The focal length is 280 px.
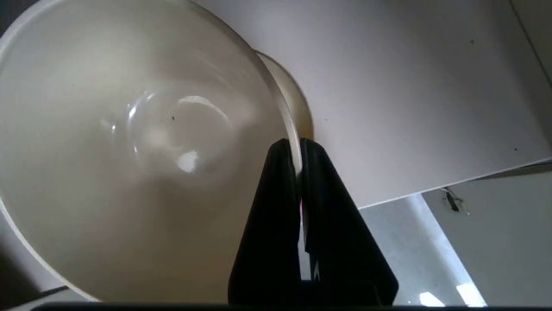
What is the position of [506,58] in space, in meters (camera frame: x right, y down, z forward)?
(0.170, -0.071, 0.204)

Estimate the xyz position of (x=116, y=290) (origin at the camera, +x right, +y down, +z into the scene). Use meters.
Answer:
(-0.093, 0.079, 0.162)

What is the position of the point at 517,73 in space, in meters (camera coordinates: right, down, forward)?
(0.179, -0.060, 0.205)

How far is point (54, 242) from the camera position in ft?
0.530

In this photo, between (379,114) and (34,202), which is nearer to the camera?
(34,202)

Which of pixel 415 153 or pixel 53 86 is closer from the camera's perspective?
pixel 53 86

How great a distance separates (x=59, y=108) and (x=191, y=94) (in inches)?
2.99

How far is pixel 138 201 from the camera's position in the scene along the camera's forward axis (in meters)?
0.193

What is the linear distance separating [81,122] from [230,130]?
0.093m

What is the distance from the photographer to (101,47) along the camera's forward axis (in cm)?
15.1

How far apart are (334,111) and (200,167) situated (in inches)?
4.55

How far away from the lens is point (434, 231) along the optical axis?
1.951 feet

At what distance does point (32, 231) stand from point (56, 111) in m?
0.070

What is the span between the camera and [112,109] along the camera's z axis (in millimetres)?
182

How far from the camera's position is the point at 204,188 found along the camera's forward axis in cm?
19.7

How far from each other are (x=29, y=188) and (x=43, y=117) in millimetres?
42

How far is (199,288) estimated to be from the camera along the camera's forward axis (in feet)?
0.544

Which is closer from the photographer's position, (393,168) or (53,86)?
(53,86)

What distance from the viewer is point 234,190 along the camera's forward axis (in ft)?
0.617

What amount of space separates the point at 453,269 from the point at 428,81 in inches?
20.91

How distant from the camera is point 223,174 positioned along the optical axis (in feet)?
0.629
